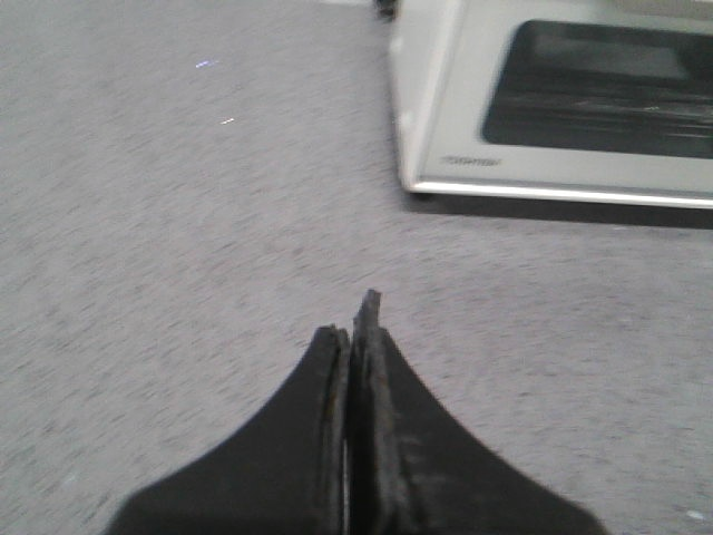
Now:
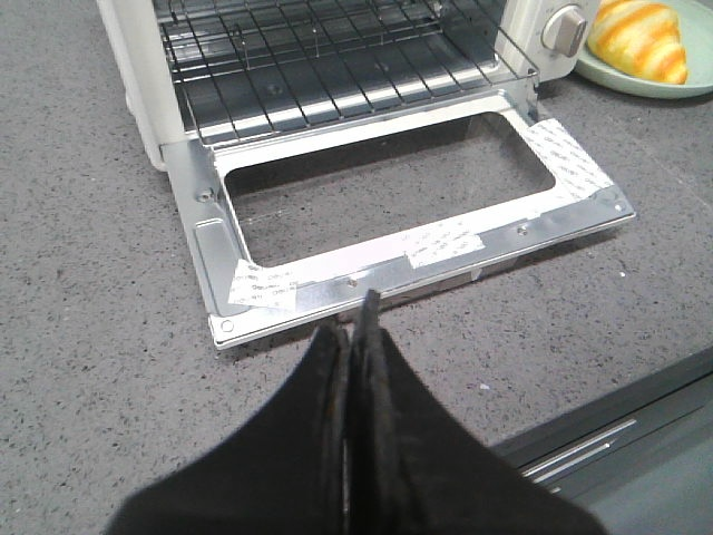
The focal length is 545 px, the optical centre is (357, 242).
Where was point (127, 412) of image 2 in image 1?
hidden
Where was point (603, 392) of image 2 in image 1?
out of view
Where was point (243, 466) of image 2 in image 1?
on the gripper
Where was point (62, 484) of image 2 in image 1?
hidden
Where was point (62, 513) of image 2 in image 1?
hidden
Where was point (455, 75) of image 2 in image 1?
out of view
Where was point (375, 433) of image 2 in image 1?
on the gripper
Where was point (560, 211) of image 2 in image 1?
out of view
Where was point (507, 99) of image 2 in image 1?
out of view
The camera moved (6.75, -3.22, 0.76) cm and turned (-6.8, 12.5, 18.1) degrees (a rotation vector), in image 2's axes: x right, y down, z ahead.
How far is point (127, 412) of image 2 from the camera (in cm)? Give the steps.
Same point in image 1: hidden, so can't triangulate
Estimated depth: about 30.1 cm
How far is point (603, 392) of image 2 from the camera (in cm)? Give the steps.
Same point in image 1: out of view, so can't triangulate
Estimated depth: about 32.3 cm
